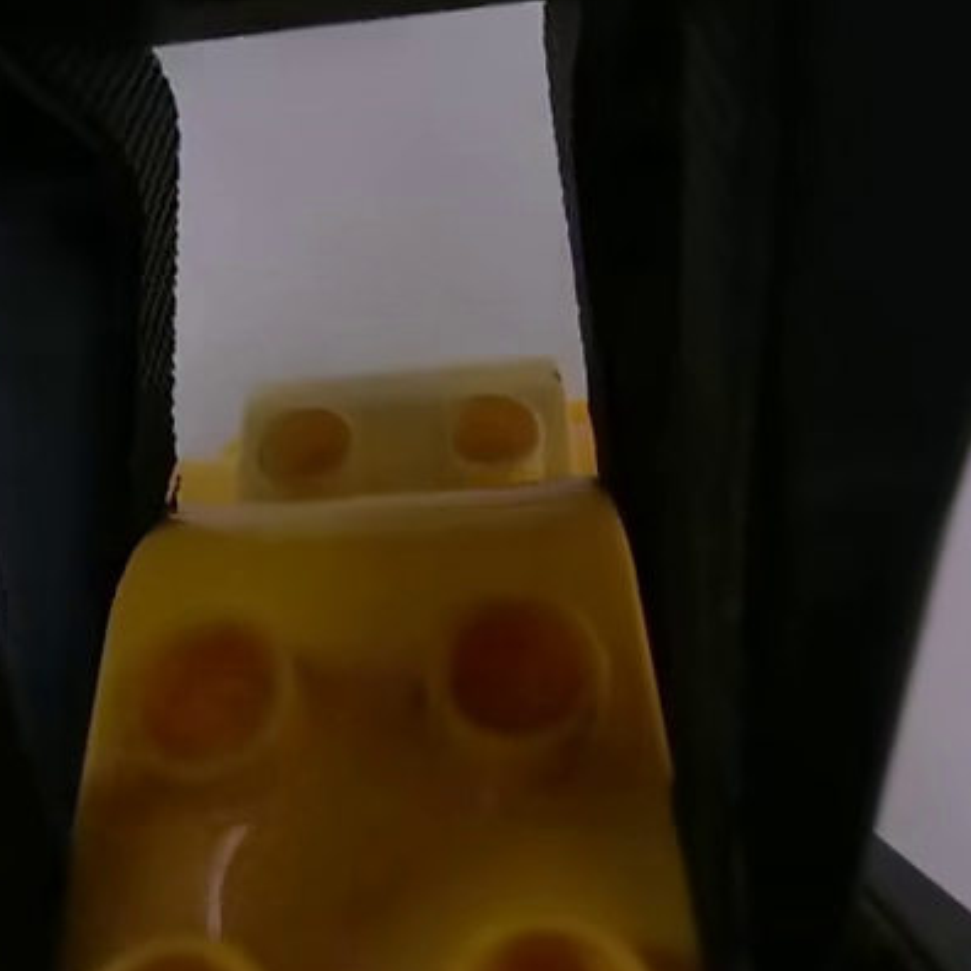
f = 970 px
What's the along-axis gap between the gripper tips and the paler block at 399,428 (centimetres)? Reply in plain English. Along the tool axis, the paler block at 399,428 sits beyond the tool tip by 0.8 cm.
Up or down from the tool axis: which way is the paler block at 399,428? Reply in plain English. In the tool frame, the vertical direction toward the paler block at 399,428 is up.
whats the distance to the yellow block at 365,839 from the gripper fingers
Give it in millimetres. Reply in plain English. Straight-line range from the fingertips to the yellow block at 365,839: 43 mm.
